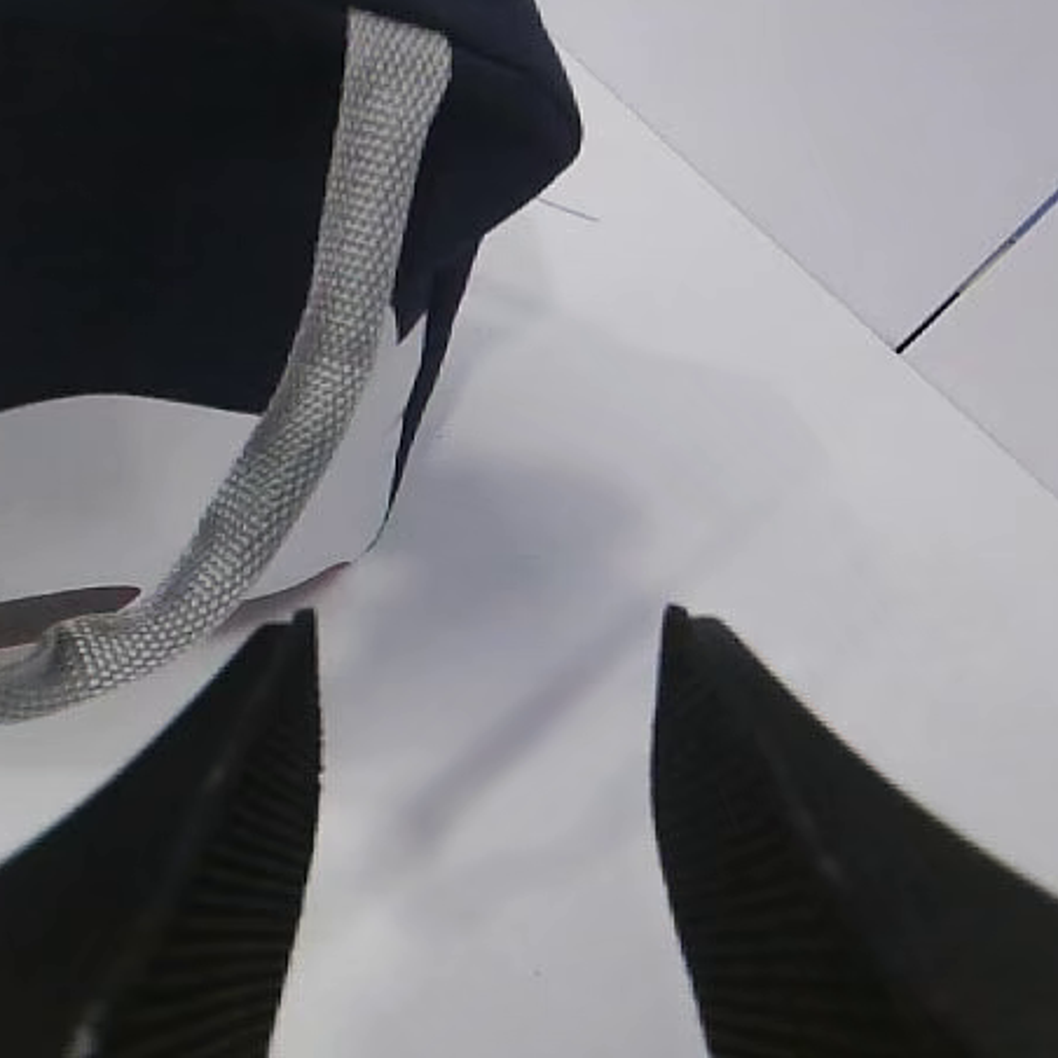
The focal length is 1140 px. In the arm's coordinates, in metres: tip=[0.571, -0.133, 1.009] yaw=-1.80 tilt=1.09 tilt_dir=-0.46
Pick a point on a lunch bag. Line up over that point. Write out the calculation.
Lunch bag: pixel (45, 169)
Where the gripper would land: (125, 1035)
Gap right in the picture ≈ -0.058 m
Gap up in the picture ≈ 0.100 m
Picture right, in the arm's axes = (cos(yaw), sin(yaw)) = (cos(-1.80), sin(-1.80)) = (-0.227, -0.974)
Picture up, in the arm's axes = (-sin(yaw), cos(yaw)) = (0.974, -0.227)
Move = gap right × picture right + gap up × picture up = -0.058 × (-0.227, -0.974) + 0.100 × (0.974, -0.227) = (0.111, 0.034) m
Goal = tip + move = (0.571, -0.133) + (0.111, 0.034) = (0.682, -0.099) m
Distance to move = √(0.111² + 0.034²) = 0.116 m
Lined up before the move (within 0.02 m)? 0.116 ≥ 0.02, so no
